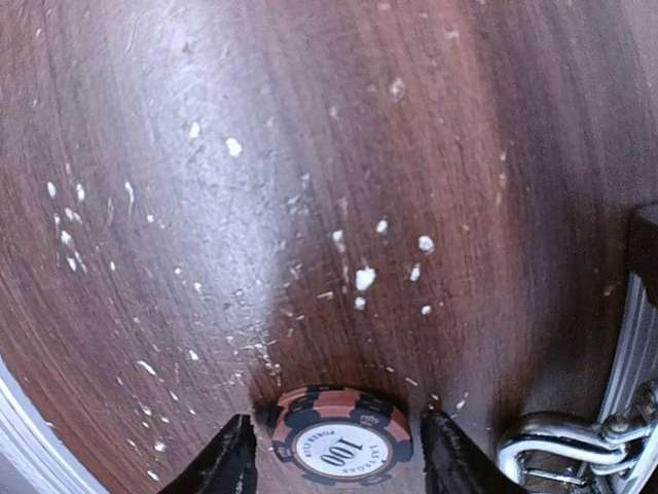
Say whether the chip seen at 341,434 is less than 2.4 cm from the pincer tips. Yes.
